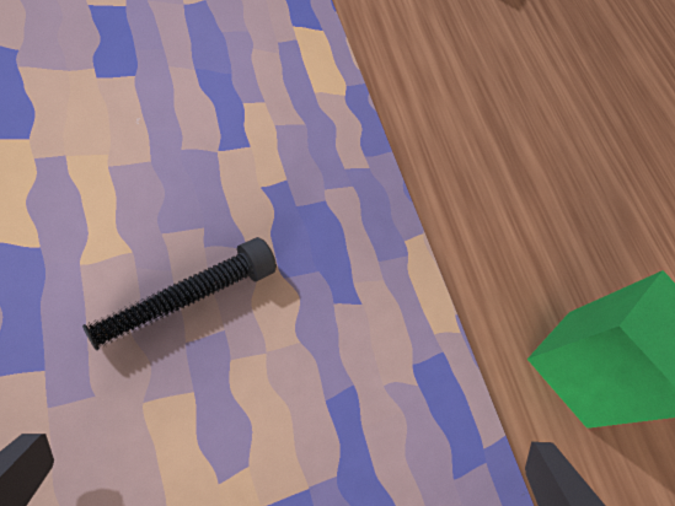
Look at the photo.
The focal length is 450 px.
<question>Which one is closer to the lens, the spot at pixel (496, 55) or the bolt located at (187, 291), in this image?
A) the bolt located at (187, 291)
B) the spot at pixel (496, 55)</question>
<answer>A) the bolt located at (187, 291)</answer>
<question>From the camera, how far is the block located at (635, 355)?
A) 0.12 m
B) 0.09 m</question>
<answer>A) 0.12 m</answer>
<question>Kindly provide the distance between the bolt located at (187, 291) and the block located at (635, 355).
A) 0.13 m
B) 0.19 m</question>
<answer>A) 0.13 m</answer>
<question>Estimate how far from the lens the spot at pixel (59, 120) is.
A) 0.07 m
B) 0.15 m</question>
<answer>B) 0.15 m</answer>
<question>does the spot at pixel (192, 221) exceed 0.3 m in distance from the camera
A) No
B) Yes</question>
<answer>A) No</answer>
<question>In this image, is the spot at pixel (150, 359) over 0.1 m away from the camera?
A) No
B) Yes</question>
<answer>B) Yes</answer>
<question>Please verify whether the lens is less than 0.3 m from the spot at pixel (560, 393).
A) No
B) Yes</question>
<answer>B) Yes</answer>
